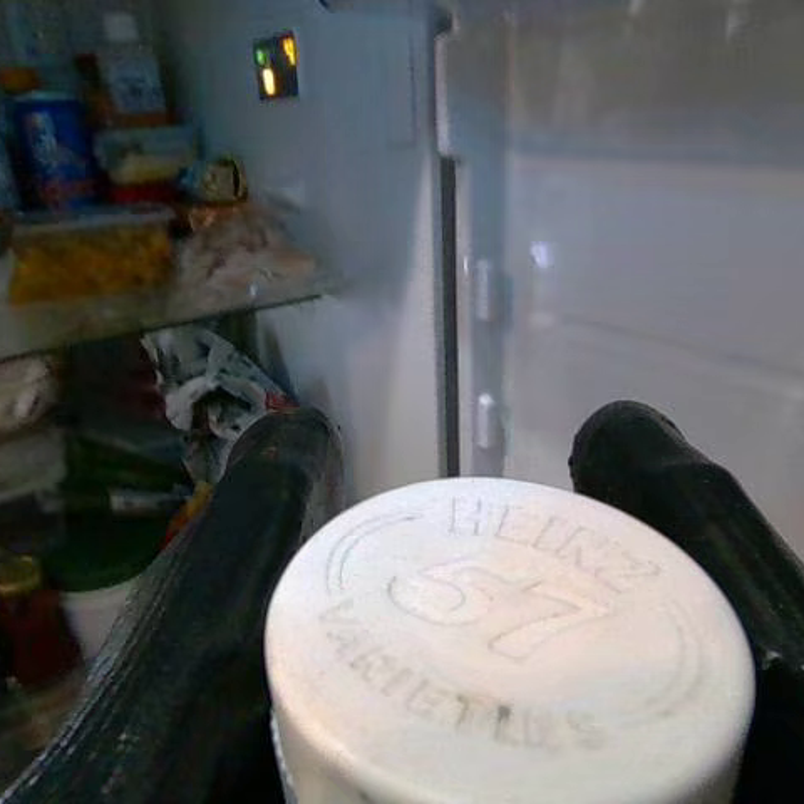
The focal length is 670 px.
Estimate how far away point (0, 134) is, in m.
0.606
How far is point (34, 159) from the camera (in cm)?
61.6
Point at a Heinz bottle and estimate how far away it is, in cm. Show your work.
Pixel: (508, 644)
Edges: (267, 640), (744, 640)
Size in pixels = 744 - 267 = 477 px
Actual size: about 4.0 cm
Depth = focal length * actual size / size in pixels = 670 * 4.0 / 477 = 5.6 cm
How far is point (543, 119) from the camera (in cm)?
32.8
